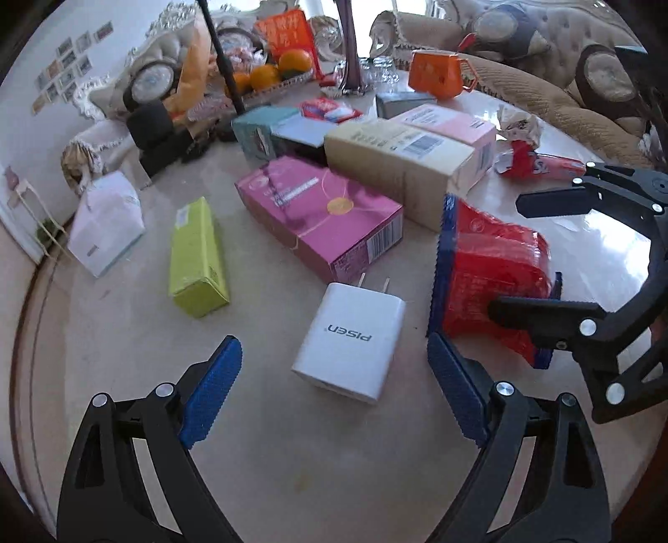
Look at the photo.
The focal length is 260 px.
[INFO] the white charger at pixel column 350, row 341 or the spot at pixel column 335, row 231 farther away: the spot at pixel column 335, row 231
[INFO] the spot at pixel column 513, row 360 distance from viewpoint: 102 millimetres
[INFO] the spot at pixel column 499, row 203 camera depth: 166 millimetres
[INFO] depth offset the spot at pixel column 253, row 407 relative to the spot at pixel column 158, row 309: -49 millimetres
